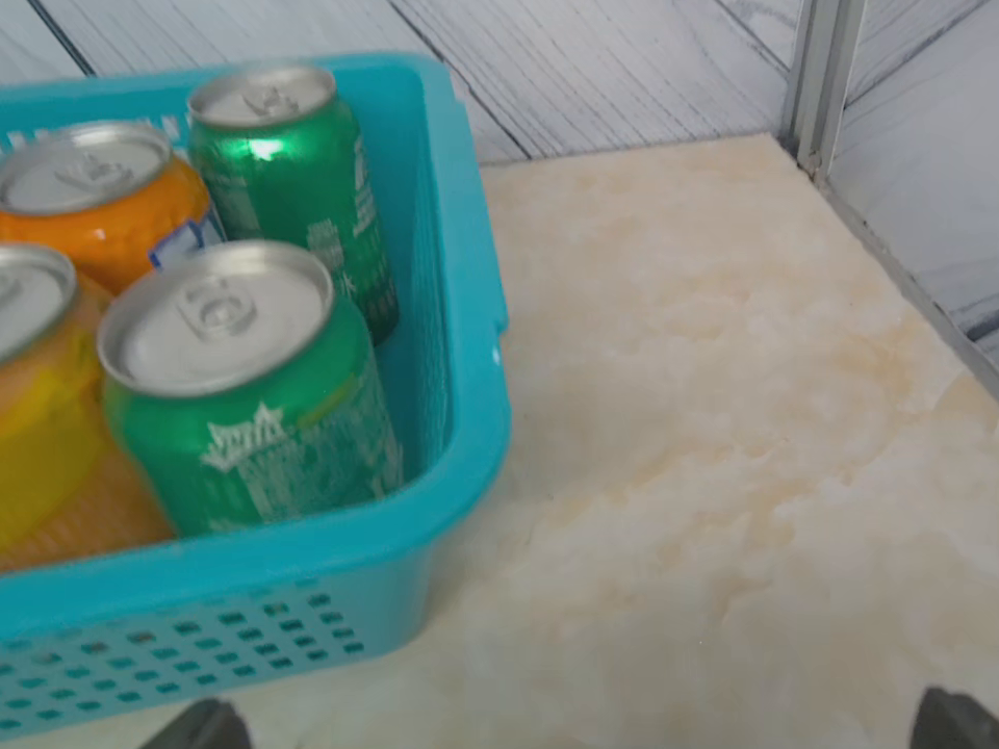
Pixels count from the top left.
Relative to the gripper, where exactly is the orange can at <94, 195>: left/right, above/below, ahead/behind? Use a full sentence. In the end effector's own frame, reaching the orange can at <94, 195> takes a move of 152 millimetres to the left, 22 millimetres up and 142 millimetres forward.
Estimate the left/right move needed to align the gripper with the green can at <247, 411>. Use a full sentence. I need to move sideways to line up with the green can at <247, 411>, and the move is 77 millimetres to the left.
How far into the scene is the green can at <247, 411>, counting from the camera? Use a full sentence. Looking through the camera, the green can at <247, 411> is about 157 millimetres away.
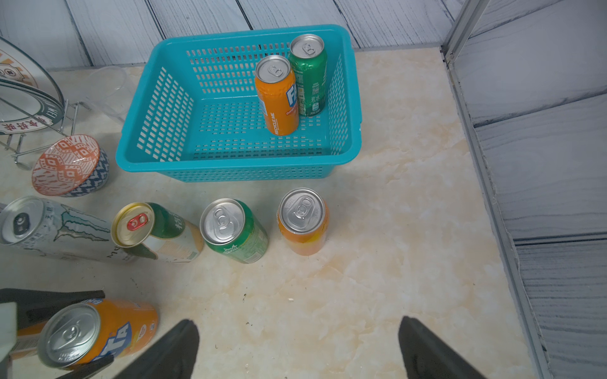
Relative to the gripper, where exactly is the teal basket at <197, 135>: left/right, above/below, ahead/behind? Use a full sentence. In the end effector's own frame, reaching the teal basket takes a move of 212 millimetres to the left, 8 millimetres up and 379 millimetres forward.
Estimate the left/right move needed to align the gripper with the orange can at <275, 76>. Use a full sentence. I need to move sideways to line up with the orange can at <275, 76>, and the move is 39 millimetres to the left.
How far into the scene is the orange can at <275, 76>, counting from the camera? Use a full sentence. Looking through the camera, the orange can at <275, 76> is about 315 millimetres away.
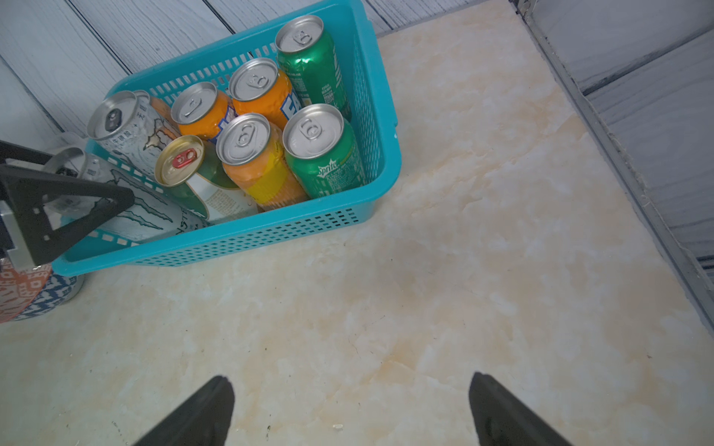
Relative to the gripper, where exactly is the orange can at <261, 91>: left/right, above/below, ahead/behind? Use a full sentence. In the end effector's own frame, reaching the orange can at <261, 91> takes a move of 89 millimetres to the left, 97 millimetres up and 209 millimetres forward.
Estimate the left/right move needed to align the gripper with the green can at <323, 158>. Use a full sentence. I need to move sideways to line up with the green can at <323, 158>, and the move is 25 millimetres to the left.
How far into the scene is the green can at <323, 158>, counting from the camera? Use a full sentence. Looking through the camera, the green can at <323, 158> is about 201 millimetres away.
